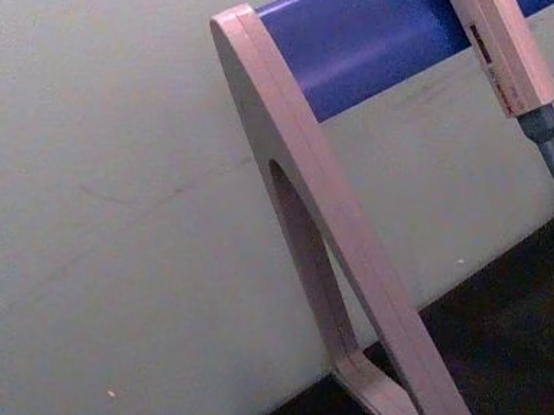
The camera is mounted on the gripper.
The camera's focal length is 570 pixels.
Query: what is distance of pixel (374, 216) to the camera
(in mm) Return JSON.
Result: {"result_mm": 421}
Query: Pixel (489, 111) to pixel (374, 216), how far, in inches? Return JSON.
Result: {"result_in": 4.9}
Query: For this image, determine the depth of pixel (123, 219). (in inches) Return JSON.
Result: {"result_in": 14.8}
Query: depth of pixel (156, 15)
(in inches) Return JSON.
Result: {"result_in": 13.6}
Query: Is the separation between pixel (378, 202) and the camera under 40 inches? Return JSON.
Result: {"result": true}
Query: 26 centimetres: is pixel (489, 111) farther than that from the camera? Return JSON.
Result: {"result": true}
